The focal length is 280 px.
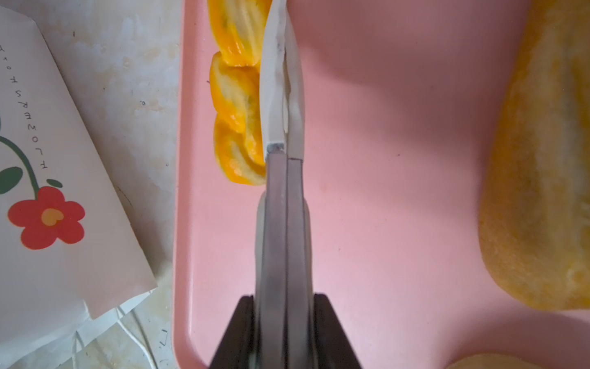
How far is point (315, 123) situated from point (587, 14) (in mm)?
116

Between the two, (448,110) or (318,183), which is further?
(318,183)

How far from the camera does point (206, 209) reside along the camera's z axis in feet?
0.667

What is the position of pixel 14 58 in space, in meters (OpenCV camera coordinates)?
(-0.224, -0.094, 0.197)

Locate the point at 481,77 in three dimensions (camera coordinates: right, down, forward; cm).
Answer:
(9.4, -5.2, 14.3)

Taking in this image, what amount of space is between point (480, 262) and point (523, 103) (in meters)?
0.082

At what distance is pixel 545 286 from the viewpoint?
4.80 inches

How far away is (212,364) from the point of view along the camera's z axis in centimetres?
6.8

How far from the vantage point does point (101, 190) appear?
8.31 inches

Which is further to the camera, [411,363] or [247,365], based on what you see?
[411,363]

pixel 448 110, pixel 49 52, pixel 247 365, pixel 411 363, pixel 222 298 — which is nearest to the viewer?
pixel 247 365

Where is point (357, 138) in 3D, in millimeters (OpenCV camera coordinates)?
(37, -26, 165)

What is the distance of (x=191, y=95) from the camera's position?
192 millimetres

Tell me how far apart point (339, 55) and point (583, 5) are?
0.098m

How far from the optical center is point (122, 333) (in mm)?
253

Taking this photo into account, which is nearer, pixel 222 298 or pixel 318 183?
pixel 318 183

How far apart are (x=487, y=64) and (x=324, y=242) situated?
4.97 inches

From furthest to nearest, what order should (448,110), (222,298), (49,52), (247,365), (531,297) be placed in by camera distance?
(49,52) → (222,298) → (448,110) → (531,297) → (247,365)

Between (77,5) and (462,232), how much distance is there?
1.104 feet

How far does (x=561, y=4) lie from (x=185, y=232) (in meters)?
0.231

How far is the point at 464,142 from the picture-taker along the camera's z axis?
0.149 m

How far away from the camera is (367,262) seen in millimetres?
174

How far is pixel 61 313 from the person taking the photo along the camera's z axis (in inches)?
6.20
